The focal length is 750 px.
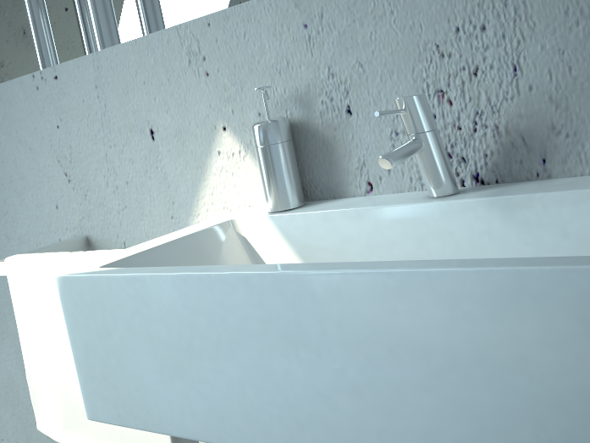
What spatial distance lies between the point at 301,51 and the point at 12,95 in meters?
0.80

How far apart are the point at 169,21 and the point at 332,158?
1.71 feet

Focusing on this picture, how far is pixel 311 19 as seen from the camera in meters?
1.12

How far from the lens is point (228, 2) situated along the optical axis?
1.36 metres

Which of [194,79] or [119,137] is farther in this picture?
[119,137]

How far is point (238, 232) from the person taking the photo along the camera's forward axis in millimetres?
1205

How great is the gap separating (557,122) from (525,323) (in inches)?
16.8

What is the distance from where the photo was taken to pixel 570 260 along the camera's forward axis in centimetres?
59

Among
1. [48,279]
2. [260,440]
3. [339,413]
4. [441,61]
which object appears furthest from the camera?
[48,279]

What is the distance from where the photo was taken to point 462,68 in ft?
3.29

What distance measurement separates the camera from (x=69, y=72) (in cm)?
150

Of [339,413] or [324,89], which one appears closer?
[339,413]

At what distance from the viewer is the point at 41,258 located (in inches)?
53.3

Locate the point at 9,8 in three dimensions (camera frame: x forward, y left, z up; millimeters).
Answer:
(1764, 689, 512)

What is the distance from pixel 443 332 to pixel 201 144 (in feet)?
2.53

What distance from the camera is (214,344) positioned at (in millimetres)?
828

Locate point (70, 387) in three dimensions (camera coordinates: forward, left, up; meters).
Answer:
(1.39, 0.41, -0.31)

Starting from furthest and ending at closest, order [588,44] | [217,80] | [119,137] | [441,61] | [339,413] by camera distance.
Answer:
[119,137] → [217,80] → [441,61] → [588,44] → [339,413]

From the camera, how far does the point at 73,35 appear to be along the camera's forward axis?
165 centimetres

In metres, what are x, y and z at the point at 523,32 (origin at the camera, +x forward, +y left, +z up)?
(0.94, -0.29, 0.24)

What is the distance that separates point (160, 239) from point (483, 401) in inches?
24.2

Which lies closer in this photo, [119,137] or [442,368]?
[442,368]

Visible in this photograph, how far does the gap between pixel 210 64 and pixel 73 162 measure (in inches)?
18.0
